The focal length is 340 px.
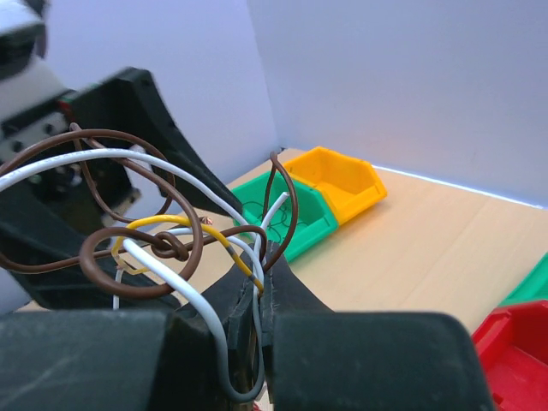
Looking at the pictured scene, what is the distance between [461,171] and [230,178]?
53.2 cm

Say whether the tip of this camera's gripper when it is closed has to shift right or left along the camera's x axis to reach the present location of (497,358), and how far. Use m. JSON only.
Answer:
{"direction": "right", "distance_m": 0.235}

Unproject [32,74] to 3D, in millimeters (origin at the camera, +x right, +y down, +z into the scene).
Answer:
(-131, -71, 180)

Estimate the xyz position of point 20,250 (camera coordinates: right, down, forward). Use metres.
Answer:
(-0.123, 0.021, 0.161)

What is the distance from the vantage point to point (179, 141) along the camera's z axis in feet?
0.79

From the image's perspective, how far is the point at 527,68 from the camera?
465 millimetres

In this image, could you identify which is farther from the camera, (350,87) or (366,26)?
(350,87)

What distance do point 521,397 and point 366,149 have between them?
534 millimetres

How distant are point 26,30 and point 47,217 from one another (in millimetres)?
86

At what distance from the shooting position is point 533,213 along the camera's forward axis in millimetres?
521

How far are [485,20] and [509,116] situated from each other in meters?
0.14

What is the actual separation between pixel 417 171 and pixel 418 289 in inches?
12.16

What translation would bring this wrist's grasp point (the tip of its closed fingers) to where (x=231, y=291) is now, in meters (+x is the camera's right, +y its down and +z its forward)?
(-0.007, 0.003, -0.059)

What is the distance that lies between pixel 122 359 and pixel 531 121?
2.032ft

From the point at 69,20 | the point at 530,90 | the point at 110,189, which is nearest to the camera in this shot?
the point at 110,189

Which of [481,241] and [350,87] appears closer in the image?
[481,241]

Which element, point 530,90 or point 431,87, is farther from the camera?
point 431,87

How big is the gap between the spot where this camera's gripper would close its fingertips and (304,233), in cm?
38.8

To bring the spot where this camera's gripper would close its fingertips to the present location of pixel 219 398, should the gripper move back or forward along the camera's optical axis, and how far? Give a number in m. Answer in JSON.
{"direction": "back", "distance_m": 0.091}

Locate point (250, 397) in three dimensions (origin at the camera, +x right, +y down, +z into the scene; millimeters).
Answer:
(-6, 43, 77)

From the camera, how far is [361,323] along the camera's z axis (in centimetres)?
3.3

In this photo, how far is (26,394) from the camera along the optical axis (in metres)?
0.03

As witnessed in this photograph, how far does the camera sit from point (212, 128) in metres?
0.81

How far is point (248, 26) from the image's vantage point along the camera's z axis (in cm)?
80.6

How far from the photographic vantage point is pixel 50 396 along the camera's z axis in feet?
0.10

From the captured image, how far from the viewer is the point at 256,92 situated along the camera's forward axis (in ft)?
2.86

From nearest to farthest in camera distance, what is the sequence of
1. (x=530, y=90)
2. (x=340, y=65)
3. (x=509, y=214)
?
(x=530, y=90)
(x=509, y=214)
(x=340, y=65)
